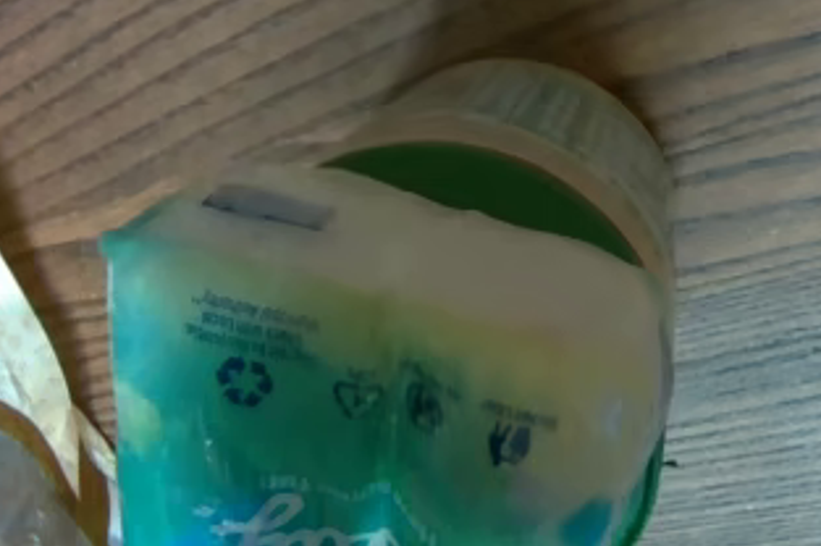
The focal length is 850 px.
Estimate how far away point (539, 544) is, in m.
0.08
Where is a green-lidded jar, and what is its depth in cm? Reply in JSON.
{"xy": [504, 140], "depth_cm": 11.5}
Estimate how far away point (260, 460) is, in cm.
8.0
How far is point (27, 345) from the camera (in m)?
0.20
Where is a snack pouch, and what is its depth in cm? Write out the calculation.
Pixel: (389, 360)
Edges: (123, 445), (618, 521)
Apparent span = sqrt((618 - 123)**2 + (521 - 445)**2) = 501 px
True span ~ 4.8 cm
Distance from the camera = focal length * true span / apparent span = 850 * 4.8 / 501 = 8.1 cm
